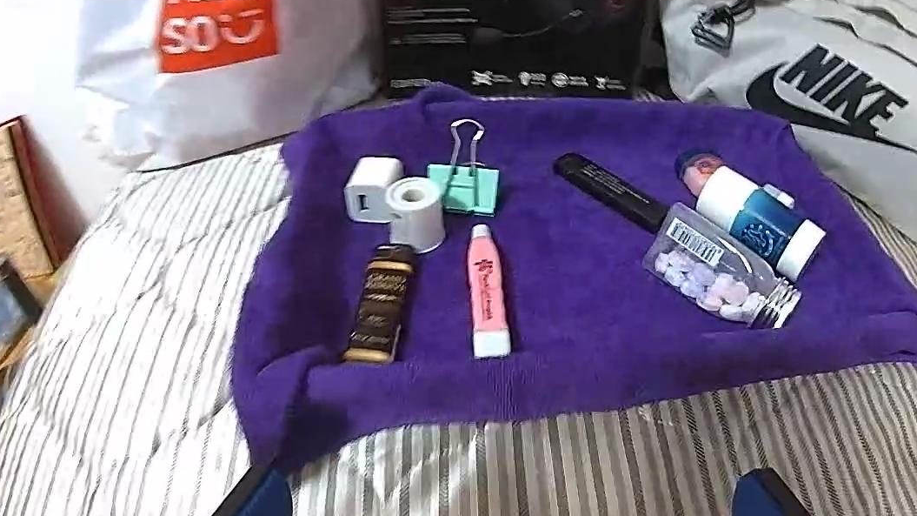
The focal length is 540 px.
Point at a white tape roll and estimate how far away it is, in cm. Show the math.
Pixel: (419, 214)
Endpoints: (410, 177), (420, 252)
Span in pixels = sqrt((420 - 410)**2 + (252 - 177)**2) = 76 px
True span ~ 4.1 cm
Depth = focal length * true span / span in pixels = 540 * 4.1 / 76 = 29.1 cm
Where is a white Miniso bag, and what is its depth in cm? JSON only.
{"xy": [209, 3], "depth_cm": 24.3}
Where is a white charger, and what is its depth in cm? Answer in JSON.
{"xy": [369, 188], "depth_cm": 28.1}
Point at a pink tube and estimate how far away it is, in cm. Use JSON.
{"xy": [491, 292], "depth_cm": 25.2}
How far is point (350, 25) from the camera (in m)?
0.339
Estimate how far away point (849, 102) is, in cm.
30.6
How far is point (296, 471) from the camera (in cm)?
20.6
